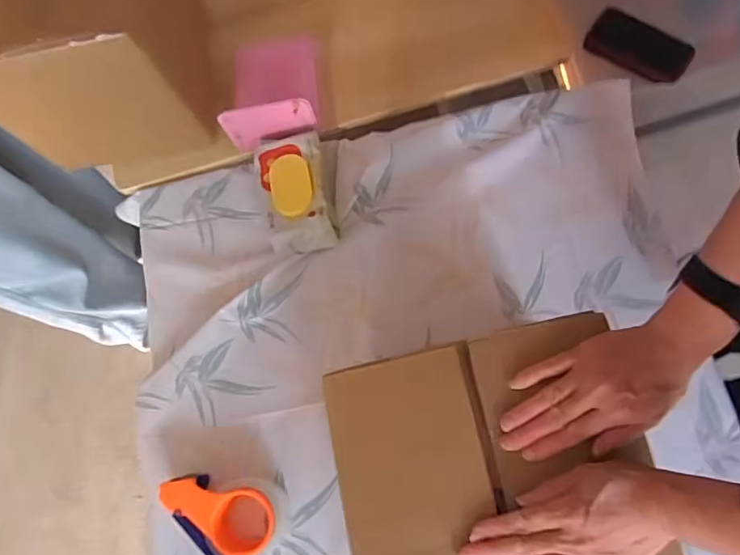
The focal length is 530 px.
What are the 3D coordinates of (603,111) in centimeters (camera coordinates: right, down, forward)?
(34.9, -24.7, 79.5)

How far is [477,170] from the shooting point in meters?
0.793

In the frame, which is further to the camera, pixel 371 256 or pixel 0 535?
pixel 0 535

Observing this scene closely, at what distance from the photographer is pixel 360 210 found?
81.4 centimetres

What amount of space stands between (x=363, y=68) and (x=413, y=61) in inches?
3.36

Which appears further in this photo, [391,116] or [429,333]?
[391,116]

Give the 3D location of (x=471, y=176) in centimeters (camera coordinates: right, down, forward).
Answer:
(15.0, -14.8, 79.0)

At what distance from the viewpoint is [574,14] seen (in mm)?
887

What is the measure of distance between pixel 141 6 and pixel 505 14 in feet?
1.911

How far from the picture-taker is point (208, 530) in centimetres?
65.6

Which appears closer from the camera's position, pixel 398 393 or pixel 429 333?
pixel 398 393

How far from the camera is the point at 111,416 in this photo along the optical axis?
1.268 metres

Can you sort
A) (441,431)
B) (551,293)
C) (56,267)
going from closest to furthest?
1. (441,431)
2. (551,293)
3. (56,267)

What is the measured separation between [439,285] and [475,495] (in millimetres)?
374

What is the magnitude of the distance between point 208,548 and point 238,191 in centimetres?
50.5

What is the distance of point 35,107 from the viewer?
0.778 m

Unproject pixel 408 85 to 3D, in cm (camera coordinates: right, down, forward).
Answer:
(6.6, -32.5, 91.6)

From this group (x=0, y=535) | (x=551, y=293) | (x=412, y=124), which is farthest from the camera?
(x=0, y=535)

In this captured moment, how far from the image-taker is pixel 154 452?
2.392ft

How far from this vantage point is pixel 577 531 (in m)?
0.400

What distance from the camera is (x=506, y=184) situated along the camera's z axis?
0.781 metres

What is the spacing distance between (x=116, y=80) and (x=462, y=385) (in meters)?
0.696

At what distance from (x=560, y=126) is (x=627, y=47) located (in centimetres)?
20.9
